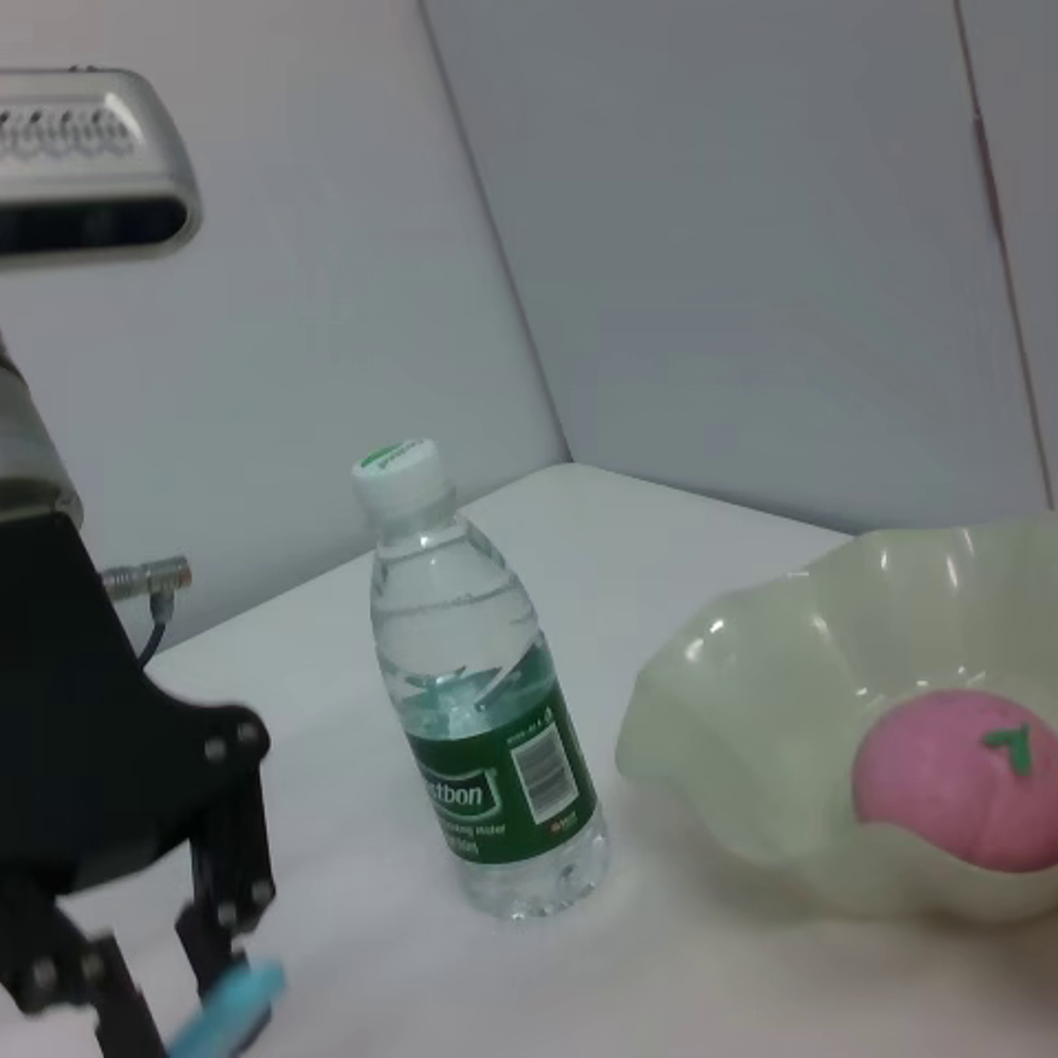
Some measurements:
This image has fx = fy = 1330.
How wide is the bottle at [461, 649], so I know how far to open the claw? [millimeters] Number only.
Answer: 58
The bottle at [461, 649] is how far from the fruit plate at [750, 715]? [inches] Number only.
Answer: 5.4
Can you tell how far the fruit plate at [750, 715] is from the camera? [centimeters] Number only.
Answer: 52.4
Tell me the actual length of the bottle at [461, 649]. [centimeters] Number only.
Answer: 18.3
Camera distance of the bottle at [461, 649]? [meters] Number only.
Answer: 0.457
